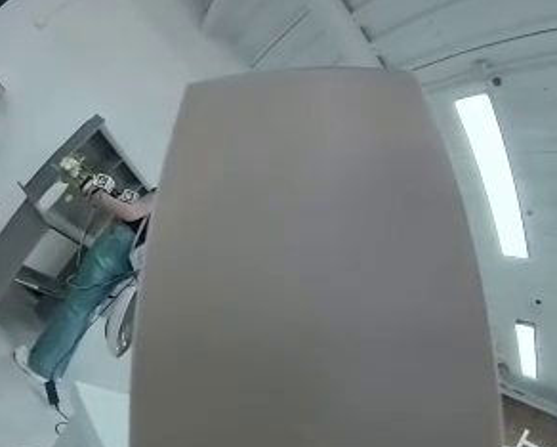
is pixel (407, 58) more distant from the lens than pixel (531, 149)
Yes.
Compute the depth of pixel (113, 167) in camera coordinates. I need it in m.
1.95
what depth is pixel (510, 186) at
I need it in m.
1.43
From pixel (531, 149), how far is pixel (510, 186), in m?
0.42
Calculate the distance from pixel (496, 94) to pixel (96, 100). I need it in m.
2.98
I'd like the distance from the camera to pixel (496, 94). I need it in m.
1.51
Which is the more faraway one, pixel (475, 69) or pixel (96, 100)?
pixel (96, 100)
